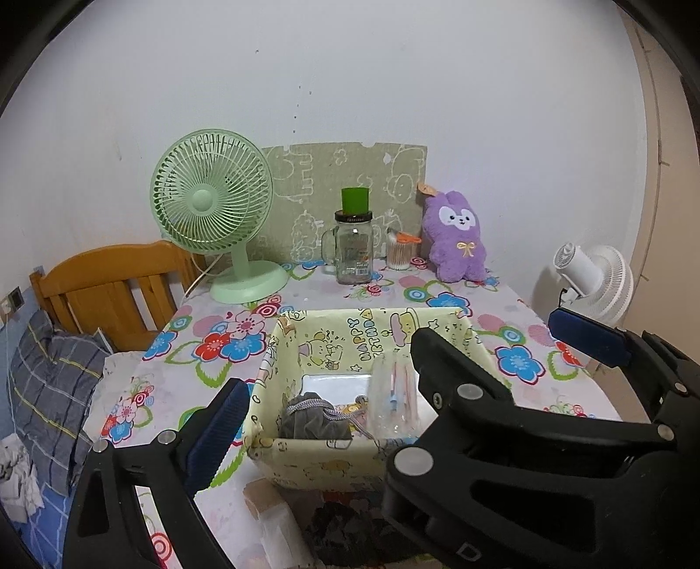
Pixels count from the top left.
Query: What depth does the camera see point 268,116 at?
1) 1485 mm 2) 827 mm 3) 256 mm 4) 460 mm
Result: 4
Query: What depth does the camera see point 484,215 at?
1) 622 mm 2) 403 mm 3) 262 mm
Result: 1
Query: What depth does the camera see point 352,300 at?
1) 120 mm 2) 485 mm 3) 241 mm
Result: 2
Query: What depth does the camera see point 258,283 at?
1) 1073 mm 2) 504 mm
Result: 2
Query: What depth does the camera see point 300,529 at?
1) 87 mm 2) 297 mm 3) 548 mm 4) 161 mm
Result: 4
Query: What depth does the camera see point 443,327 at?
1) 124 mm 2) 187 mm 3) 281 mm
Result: 3
